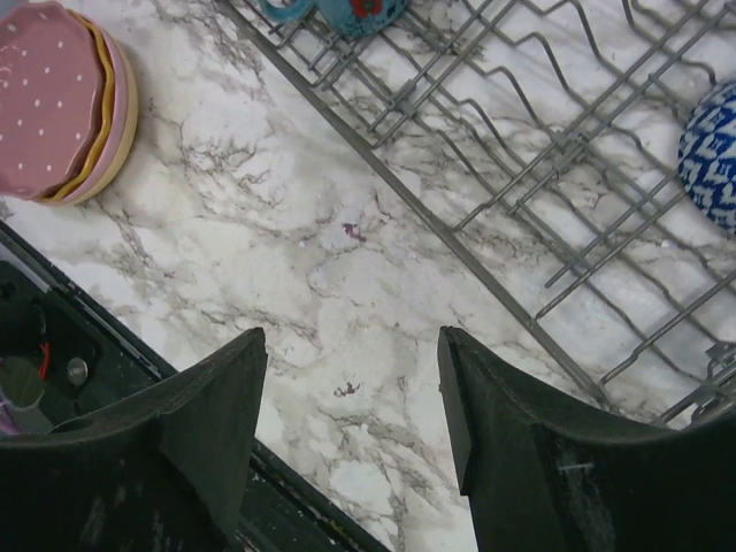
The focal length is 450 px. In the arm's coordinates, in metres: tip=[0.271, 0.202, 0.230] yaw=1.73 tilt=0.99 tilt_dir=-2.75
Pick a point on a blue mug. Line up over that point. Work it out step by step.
Blue mug: at (353, 17)
Spot straight below the gripper: (459, 322)
Gap right in the image ≈ -0.066 m
Gap up in the image ≈ 0.237 m
Image right, in the arm's axes = (cos(yaw), sin(yaw)) = (cos(1.73), sin(1.73)) = (-0.159, 0.987)
Image up, in the arm's axes = (-sin(yaw), cos(yaw)) = (-0.987, -0.159)
Move = gap right · image right + gap up · image up = -0.066 · (-0.159, 0.987) + 0.237 · (-0.987, -0.159) = (-0.223, -0.103) m
Goal = tip + move = (0.271, 0.202) + (-0.223, -0.103) = (0.048, 0.099) m
Length of the move = √((-0.223)² + (-0.103)²) = 0.246 m
Lined up to begin with (within 0.02 m)? 0.246 ≥ 0.02, so no
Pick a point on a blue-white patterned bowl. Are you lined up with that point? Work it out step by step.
Blue-white patterned bowl: at (706, 152)
Spot straight below the gripper: (459, 322)
Gap right in the image ≈ 0.157 m
Gap up in the image ≈ 0.100 m
Image right, in the arm's axes = (cos(yaw), sin(yaw)) = (cos(1.73), sin(1.73)) = (-0.159, 0.987)
Image up, in the arm's axes = (-sin(yaw), cos(yaw)) = (-0.987, -0.159)
Move = gap right · image right + gap up · image up = 0.157 · (-0.159, 0.987) + 0.100 · (-0.987, -0.159) = (-0.124, 0.139) m
Goal = tip + move = (0.271, 0.202) + (-0.124, 0.139) = (0.147, 0.341) m
Length of the move = √((-0.124)² + 0.139²) = 0.186 m
Lined up (within 0.02 m)? 0.186 ≥ 0.02, so no
